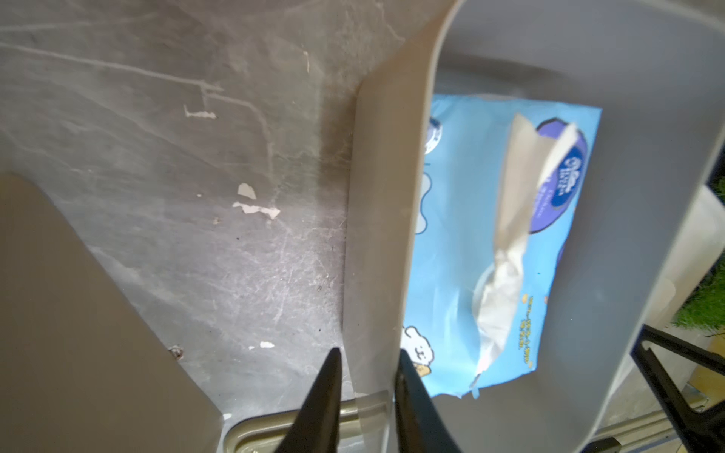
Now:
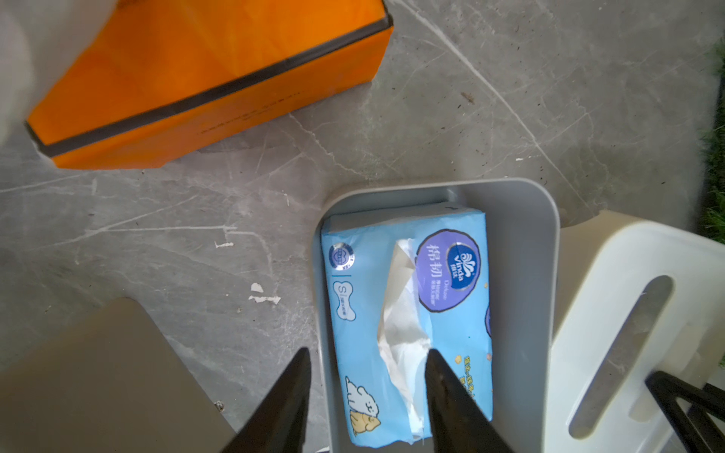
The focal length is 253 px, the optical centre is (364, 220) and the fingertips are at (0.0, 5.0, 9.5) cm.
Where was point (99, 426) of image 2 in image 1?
out of view
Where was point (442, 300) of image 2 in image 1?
[536, 218]
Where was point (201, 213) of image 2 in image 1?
[164, 49]
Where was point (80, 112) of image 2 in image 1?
out of view
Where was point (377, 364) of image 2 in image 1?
[443, 294]
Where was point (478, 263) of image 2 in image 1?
[580, 176]
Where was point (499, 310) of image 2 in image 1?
[567, 247]
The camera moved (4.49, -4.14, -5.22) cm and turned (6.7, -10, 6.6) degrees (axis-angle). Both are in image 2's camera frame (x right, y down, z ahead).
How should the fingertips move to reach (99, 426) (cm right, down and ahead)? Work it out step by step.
In image 1: out of view, so can't triangulate
Depth by eye ≈ 13.7 cm
Right of the camera ≈ -14.4 cm
Down from the camera ≈ 10.5 cm
From the fingertips = (right, down, depth) - fingertips = (-14.4, 10.5, 13.7) - (0.0, 5.0, 9.5) = (-14.4, 5.5, 4.2) cm
Between the fingers? no
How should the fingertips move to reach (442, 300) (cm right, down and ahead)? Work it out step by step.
In image 1: (536, 218)
Lens distortion: small
Without the rotation = (536, 218) rotated by (-6.7, 10, -6.6) degrees = (610, 224)
Disparity in x = 610 - 442 = 168 px
Pixels from centre = 610 - 364 = 246 px
Depth = (focal length · move right - pixels from centre · move ahead) / disparity = (253 · 4.49 - 246 · (-5.22)) / 168 = (1135.97 - (-1284.12)) / 168 = 2420.09 / 168 = 14.4 cm
Right of the camera ≈ 4.5 cm
Down from the camera ≈ 4.3 cm
From the fingertips = (right, down, depth) - fingertips = (4.5, 4.3, 14.4) - (0.0, 5.0, 9.5) = (4.5, -0.7, 4.9) cm
Between the fingers? no
